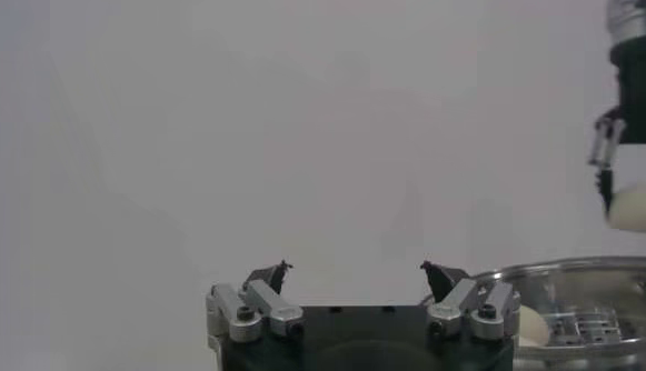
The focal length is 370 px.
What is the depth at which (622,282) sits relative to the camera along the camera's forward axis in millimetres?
428

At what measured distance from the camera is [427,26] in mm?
667

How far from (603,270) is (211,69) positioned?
26.34 inches

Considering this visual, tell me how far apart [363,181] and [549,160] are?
0.355 metres

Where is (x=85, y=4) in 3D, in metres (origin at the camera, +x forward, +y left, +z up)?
(0.638, 0.408, 0.310)

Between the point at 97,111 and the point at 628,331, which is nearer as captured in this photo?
the point at 628,331

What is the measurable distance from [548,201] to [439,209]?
0.680 feet

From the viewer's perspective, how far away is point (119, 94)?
0.652 metres

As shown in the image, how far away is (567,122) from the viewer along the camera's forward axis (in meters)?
0.668

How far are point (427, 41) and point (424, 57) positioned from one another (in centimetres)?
2.9

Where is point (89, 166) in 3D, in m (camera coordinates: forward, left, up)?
(0.655, 0.411, 0.034)

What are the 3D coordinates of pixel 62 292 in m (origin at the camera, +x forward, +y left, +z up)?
(0.660, 0.461, -0.190)

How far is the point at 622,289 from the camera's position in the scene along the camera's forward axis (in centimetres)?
42.9

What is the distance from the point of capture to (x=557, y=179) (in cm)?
66.7

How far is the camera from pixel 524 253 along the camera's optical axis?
26.18 inches

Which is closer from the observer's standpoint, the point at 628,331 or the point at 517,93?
the point at 628,331

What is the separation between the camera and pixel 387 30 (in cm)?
66.5

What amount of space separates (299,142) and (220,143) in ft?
0.463

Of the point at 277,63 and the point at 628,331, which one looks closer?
the point at 628,331

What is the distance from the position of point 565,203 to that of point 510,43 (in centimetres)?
31.7

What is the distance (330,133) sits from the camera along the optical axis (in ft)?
2.193
